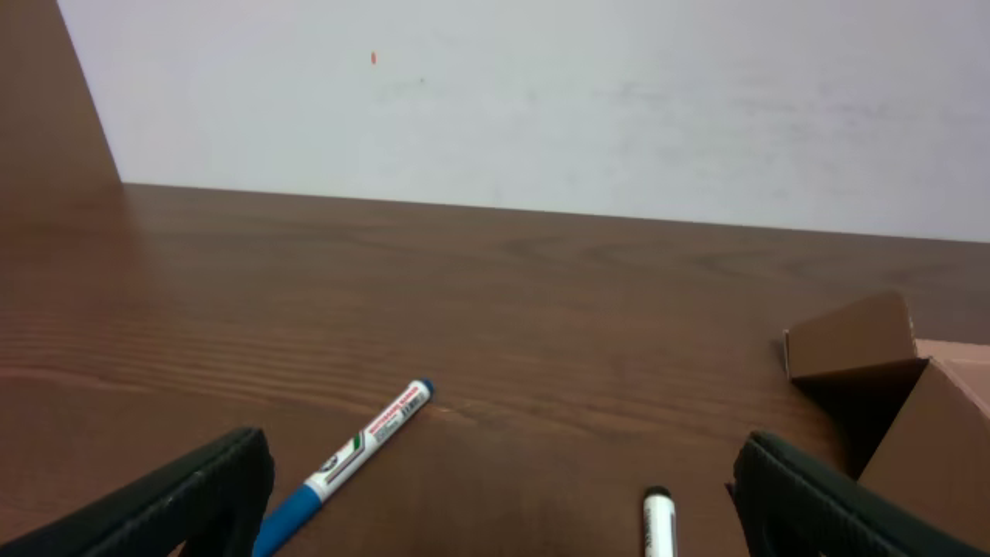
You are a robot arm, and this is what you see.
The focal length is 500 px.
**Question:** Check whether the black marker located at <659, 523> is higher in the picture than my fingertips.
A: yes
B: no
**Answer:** B: no

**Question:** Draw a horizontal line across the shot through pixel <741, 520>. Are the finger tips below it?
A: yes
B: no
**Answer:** B: no

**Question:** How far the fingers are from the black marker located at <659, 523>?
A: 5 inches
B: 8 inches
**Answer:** B: 8 inches

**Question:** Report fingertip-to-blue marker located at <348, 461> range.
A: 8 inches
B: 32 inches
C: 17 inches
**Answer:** A: 8 inches

